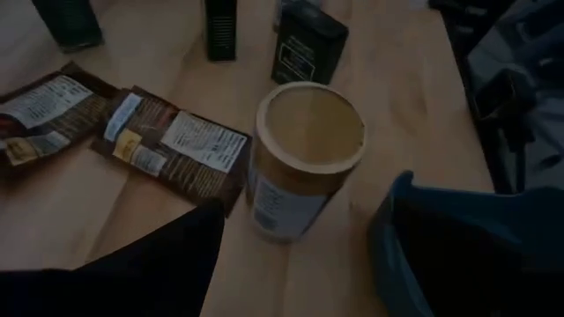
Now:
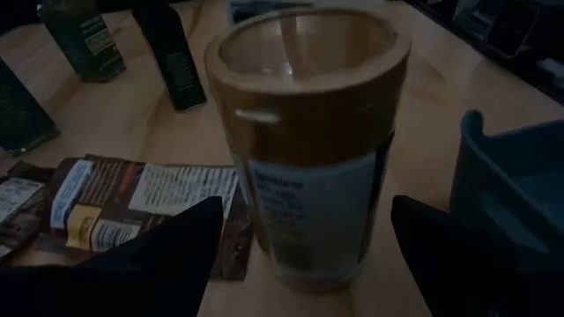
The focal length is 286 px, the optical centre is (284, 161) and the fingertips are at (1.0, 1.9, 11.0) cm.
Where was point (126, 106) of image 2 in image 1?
[164, 35]
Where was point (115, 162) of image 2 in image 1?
[158, 102]
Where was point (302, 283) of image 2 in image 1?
[264, 234]
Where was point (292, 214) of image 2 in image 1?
[273, 205]
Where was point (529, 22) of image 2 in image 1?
[506, 98]
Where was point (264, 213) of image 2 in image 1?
[257, 197]
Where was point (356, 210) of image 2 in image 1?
[307, 213]
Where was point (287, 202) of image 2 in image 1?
[272, 199]
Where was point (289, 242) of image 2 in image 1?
[265, 214]
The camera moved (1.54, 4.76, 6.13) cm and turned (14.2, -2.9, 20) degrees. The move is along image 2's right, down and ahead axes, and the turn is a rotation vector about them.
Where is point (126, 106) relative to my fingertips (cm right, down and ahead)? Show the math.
In image 1: (164, 35)
Lens distortion: small
Corrected for the turn = (164, 35) rotated by (-14.2, 2.9, -20) degrees = (165, 154)
Disparity in y = 154 − 106 = 48 px
Pixels from centre = 154 − 161 = -7 px
Depth = (focal length × move down − pixels from centre × move ahead) / disparity = (286 × 4.76 − (-7) × 6.13) / 48 = (1361.36 − (-42.91)) / 48 = 1404.27 / 48 = 29.3 cm
Right of the camera = (x − centre x) × depth / focal length = (126 − 284) × 29.3 / 286 = -16.2 cm
Down from the camera = (y − centre y) × depth / focal length = (106 − 161) × 29.3 / 286 = -5.6 cm
Offset = (right, down, depth) − fingertips = (-16.2, -5.6, 29.3) − (1.0, 1.9, 11.0) = (-17.2, -7.5, 18.3) cm
Would the fingertips close on that exact spot? no
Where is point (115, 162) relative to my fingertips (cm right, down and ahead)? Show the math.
In image 1: (158, 102)
Lens distortion: small
Corrected for the turn = (158, 102) rotated by (-14.2, 2.9, -20) degrees = (175, 216)
Disparity in x = 175 − 115 = 60 px
Pixels from centre = 175 − 284 = -109 px
Depth = (focal length × move right − pixels from centre × move ahead) / disparity = (286 × 1.54 − (-109) × 6.13) / 60 = (440.44 − (-668.17)) / 60 = 1108.61 / 60 = 18.5 cm
Right of the camera = (x − centre x) × depth / focal length = (115 − 284) × 18.5 / 286 = -10.9 cm
Down from the camera = (y − centre y) × depth / focal length = (162 − 161) × 18.5 / 286 = 0.1 cm
Offset = (right, down, depth) − fingertips = (-10.9, 0.1, 18.5) − (1.0, 1.9, 11.0) = (-11.9, -1.8, 7.5) cm
Would the fingertips close on that exact spot? no
